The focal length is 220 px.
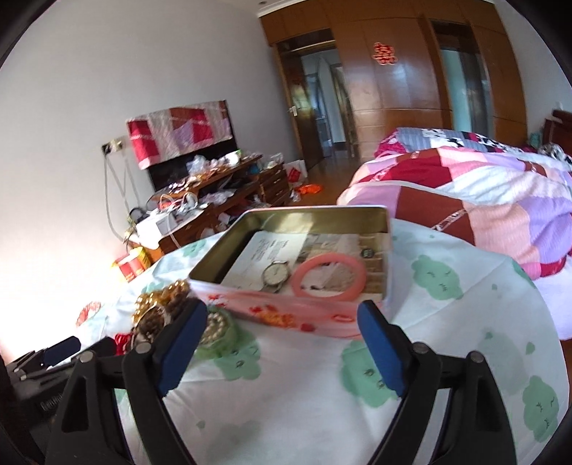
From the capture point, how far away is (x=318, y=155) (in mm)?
3511

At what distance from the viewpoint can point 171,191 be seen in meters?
1.27

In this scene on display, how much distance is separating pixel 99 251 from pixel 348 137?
3932 mm

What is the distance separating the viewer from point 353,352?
15.0 centimetres

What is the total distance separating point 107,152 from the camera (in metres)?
1.01

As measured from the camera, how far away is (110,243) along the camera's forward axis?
1.09 meters

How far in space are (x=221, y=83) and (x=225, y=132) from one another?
630 mm

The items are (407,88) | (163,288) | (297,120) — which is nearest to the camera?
(163,288)

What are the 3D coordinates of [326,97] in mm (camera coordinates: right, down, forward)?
(746, -2456, 3434)

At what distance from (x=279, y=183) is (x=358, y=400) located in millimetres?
1933

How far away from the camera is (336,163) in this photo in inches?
130.40

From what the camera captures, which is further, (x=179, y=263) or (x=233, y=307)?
(x=179, y=263)

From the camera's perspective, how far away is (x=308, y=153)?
10.451 ft

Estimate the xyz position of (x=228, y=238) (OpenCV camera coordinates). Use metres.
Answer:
(-0.074, 0.007, 0.279)

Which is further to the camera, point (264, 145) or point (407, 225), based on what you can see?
point (264, 145)

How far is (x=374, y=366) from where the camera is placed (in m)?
0.13

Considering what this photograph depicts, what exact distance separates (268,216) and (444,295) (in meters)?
0.24
